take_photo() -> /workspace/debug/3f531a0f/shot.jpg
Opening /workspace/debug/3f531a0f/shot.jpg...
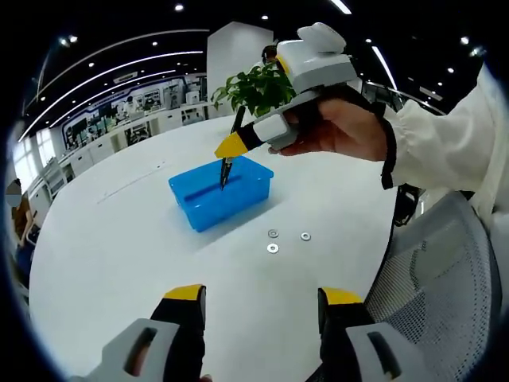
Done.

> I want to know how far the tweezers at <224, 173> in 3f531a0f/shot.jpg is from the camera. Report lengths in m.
0.212 m
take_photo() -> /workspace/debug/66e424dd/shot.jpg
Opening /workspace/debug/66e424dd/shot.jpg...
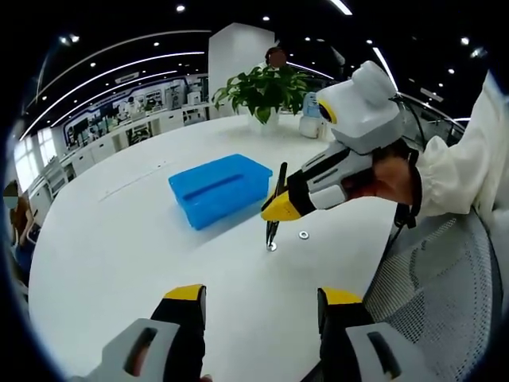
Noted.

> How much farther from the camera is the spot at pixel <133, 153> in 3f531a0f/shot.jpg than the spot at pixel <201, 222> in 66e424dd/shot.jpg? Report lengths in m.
0.334 m
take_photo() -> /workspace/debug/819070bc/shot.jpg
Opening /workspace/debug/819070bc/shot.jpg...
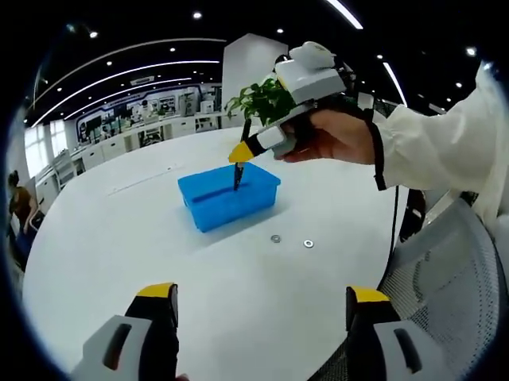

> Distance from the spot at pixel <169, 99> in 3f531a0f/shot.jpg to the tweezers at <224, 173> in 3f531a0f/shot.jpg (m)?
3.071 m
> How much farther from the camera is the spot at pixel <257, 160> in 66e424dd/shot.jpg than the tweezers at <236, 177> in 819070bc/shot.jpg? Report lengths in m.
0.209 m
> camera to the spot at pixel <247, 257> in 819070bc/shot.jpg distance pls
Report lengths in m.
0.226 m
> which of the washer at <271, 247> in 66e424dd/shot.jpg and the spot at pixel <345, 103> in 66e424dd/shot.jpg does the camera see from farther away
the washer at <271, 247> in 66e424dd/shot.jpg
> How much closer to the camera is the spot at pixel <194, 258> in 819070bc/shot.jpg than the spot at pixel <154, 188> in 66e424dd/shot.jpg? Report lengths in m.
0.137 m
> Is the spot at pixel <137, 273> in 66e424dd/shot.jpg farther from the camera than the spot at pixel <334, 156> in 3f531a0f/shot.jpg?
no
